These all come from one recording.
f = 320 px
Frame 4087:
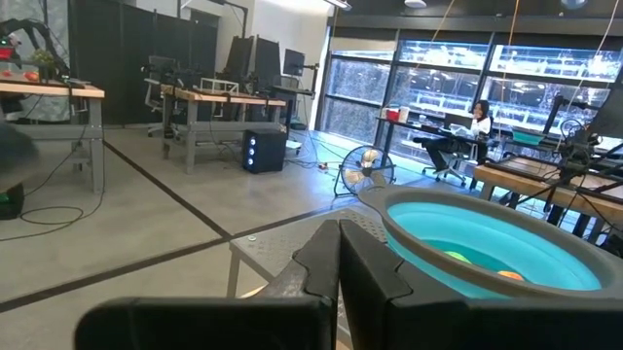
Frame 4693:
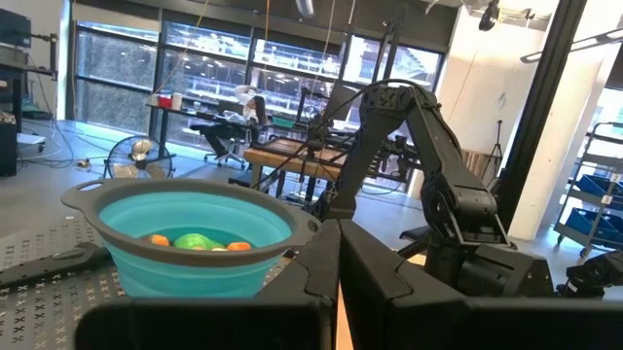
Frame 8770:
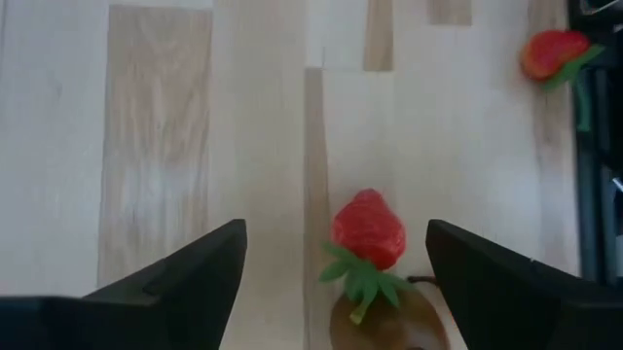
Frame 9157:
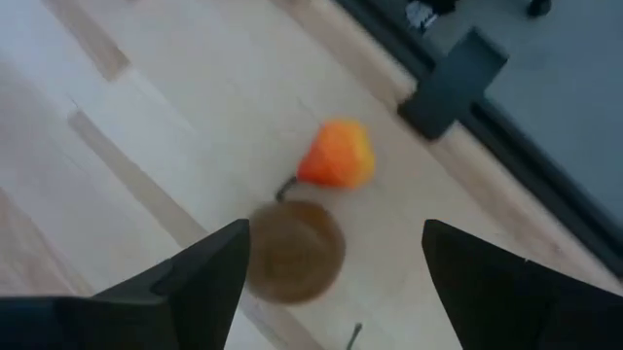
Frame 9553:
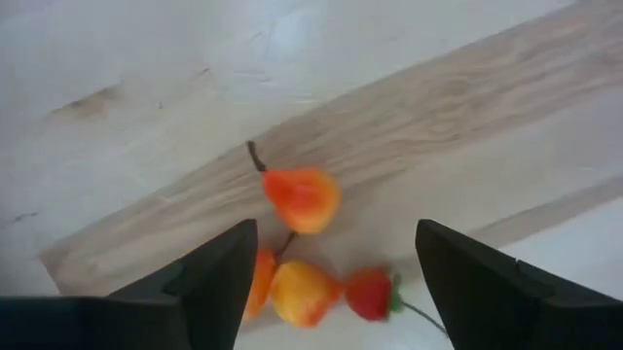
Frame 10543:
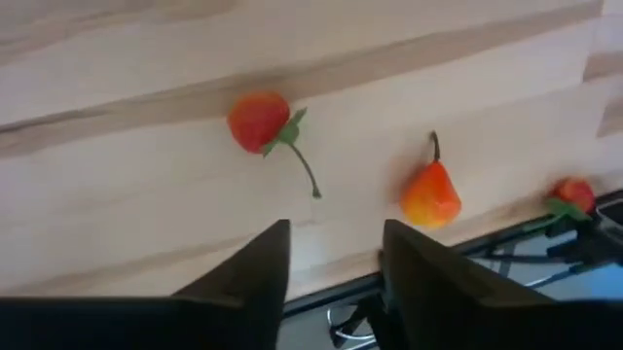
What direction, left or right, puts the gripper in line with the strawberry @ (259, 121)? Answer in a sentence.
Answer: To bring the tool in line with the strawberry @ (259, 121), nudge it left.
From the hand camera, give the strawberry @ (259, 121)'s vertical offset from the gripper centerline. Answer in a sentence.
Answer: According to the wrist camera, the strawberry @ (259, 121) sits relative to the claw's center line at 0.034 m up.
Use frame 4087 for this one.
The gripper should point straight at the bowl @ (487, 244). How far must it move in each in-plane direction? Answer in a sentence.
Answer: Centering the claw on the bowl @ (487, 244) means moving it 0.191 m right and 0.142 m down.
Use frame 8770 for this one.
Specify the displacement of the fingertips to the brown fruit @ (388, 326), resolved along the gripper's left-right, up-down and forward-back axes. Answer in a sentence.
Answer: Your fingertips get to the brown fruit @ (388, 326) if you move the hand 0.018 m right, 0.038 m down and 0.004 m back.
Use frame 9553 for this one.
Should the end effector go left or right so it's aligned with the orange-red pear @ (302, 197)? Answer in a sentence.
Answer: To center on the orange-red pear @ (302, 197), the arm must translate left.
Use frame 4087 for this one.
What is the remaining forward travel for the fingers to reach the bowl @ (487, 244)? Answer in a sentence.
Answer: Ignoring sideways offset, the bowl @ (487, 244) is ahead of the fingertips along the gripper's axis by 0.220 m.
